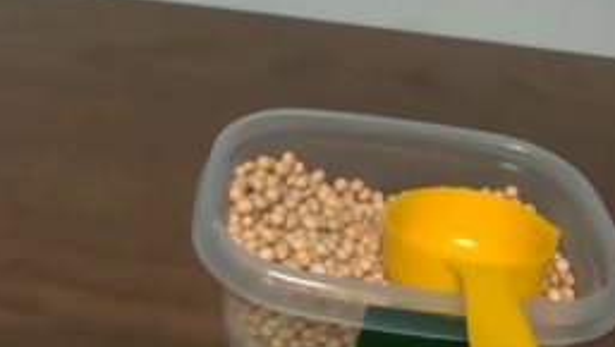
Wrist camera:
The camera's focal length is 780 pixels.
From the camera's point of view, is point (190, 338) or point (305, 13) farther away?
point (305, 13)
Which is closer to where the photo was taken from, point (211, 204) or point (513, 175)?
point (211, 204)
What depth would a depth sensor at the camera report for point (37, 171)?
approx. 40.4 cm
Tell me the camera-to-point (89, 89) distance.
approx. 47.9 cm
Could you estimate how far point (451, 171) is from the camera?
approx. 35.1 cm
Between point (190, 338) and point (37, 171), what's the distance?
approx. 14.2 cm
